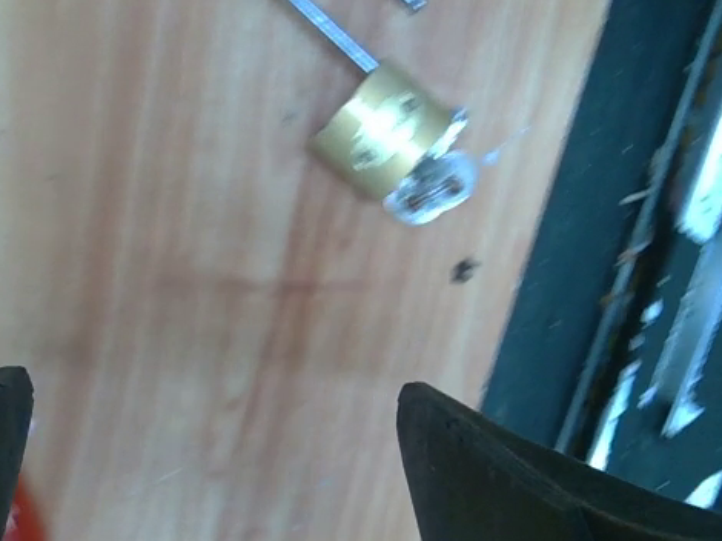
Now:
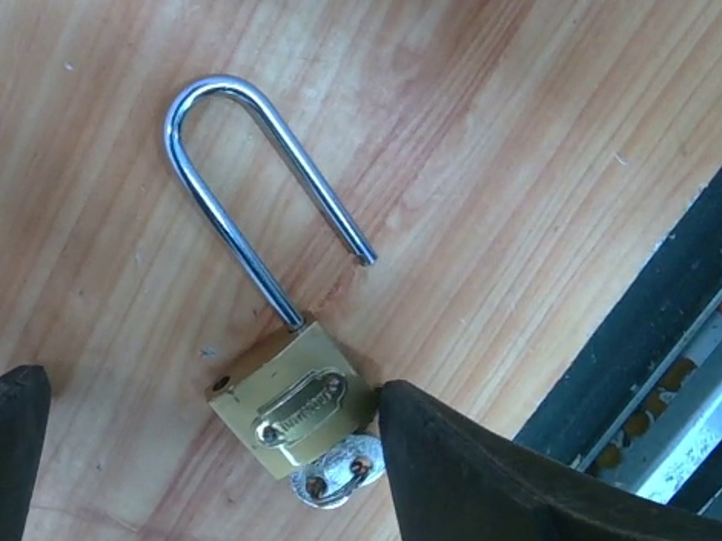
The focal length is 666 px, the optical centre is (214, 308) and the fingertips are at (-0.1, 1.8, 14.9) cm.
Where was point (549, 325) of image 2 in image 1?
[566, 1]
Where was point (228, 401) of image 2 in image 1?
[323, 136]
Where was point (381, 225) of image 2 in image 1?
out of view
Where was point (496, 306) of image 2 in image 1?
[511, 2]
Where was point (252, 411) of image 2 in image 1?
[345, 141]
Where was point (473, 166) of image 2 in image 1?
out of view
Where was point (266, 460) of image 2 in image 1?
[367, 182]
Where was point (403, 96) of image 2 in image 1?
out of view
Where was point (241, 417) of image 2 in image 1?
[338, 148]
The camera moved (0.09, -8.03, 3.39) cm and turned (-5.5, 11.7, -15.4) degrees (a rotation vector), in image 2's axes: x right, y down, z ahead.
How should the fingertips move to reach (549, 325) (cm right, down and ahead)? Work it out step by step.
Same point in image 1: (566, 1)
Lens distortion: small
With the camera's turn undone = (566, 1) rotated by (5.5, -11.7, 15.4) degrees = (490, 37)
Disparity in y = 37 - 325 = -288 px
Pixels from centre = 37 - 308 = -271 px
Depth = (focal length · move down - pixels from centre · move ahead) / disparity = (666 · (-8.03) - (-271) · 3.39) / (-288) = (-5347.98 - (-918.69)) / (-288) = -4429.29 / (-288) = 15.4 cm
Right of the camera = (x - centre x) · depth / focal length = (549 - 214) · 15.4 / 666 = 7.7 cm
Down from the camera = (y - centre y) · depth / focal length = (325 - 308) · 15.4 / 666 = 0.4 cm
From the fingertips = (right, down, depth) - fingertips = (7.7, 0.4, 15.4) - (-0.1, 1.8, 14.9) = (7.8, -1.4, 0.5) cm
Between the fingers? no
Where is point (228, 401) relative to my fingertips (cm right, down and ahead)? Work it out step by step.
Same point in image 1: (323, 136)
Lens distortion: small
With the camera's turn undone = (323, 136) rotated by (5.5, -11.7, 15.4) degrees = (239, 88)
Disparity in y = 88 - 401 = -313 px
Pixels from centre = 88 - 308 = -220 px
Depth = (focal length · move down - pixels from centre · move ahead) / disparity = (666 · (-8.03) - (-220) · 3.39) / (-313) = (-5347.98 - (-745.8)) / (-313) = -4602.18 / (-313) = 14.7 cm
Right of the camera = (x - centre x) · depth / focal length = (228 - 214) · 14.7 / 666 = 0.3 cm
Down from the camera = (y - centre y) · depth / focal length = (401 - 308) · 14.7 / 666 = 2.1 cm
From the fingertips = (right, down, depth) - fingertips = (0.3, 2.1, 14.7) - (-0.1, 1.8, 14.9) = (0.4, 0.3, -0.2) cm
Between the fingers? yes
